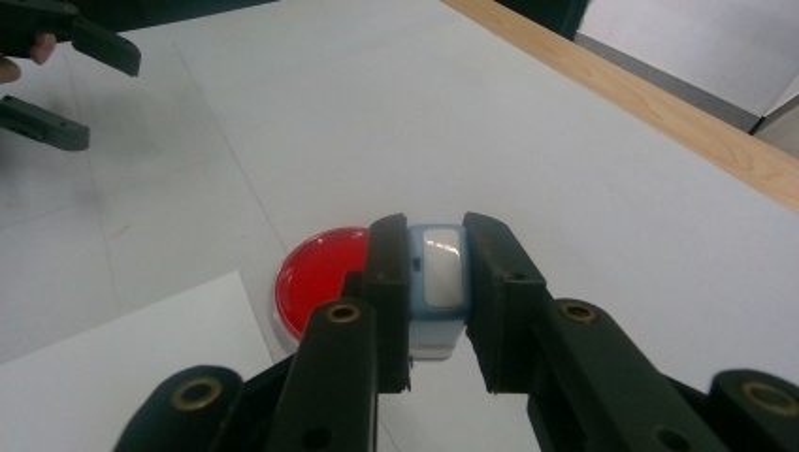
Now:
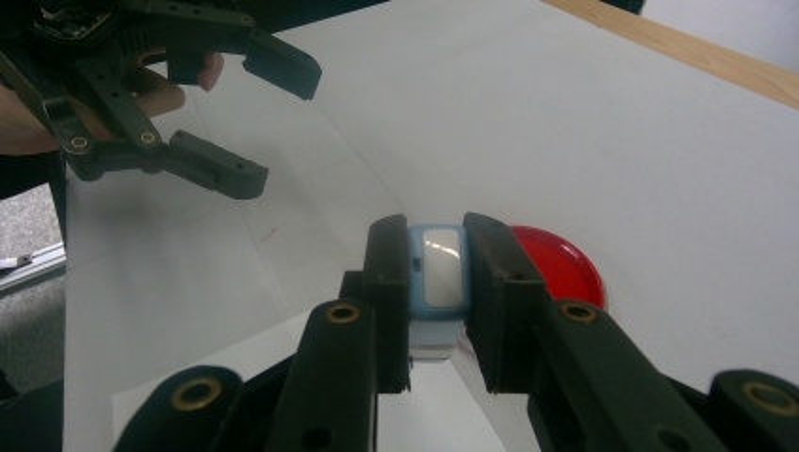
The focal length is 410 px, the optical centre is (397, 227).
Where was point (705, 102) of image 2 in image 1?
[571, 113]
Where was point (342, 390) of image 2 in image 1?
on the gripper
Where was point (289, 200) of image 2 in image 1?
[151, 196]
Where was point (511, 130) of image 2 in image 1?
[387, 133]
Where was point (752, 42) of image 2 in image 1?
[676, 54]
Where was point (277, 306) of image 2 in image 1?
[114, 303]
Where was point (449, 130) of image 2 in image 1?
[327, 130]
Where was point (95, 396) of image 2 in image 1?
out of view
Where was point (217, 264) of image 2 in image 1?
[61, 260]
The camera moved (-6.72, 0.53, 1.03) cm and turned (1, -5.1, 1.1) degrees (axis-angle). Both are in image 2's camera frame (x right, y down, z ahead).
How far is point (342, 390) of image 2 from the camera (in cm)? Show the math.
Match in image 1: it moves with the camera, so can't triangulate
Depth ≈ 5.5 cm
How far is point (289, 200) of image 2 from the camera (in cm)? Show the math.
Match in image 1: (151, 196)
Lens distortion: small
With the camera's turn undone = (151, 196) rotated by (-1, 5.1, -1.1) degrees = (198, 209)
Shift in x = 198 − 289 = -91 px
Pixels from centre = 198 − 397 = -199 px
Depth = (focal length × move right − pixels from centre × move ahead) ÷ shift = (410 × (-6.72) − (-199) × 1.03) ÷ (-91) = (-2755.2 − (-204.97)) ÷ (-91) = -2550.23 ÷ (-91) = 28.0 cm
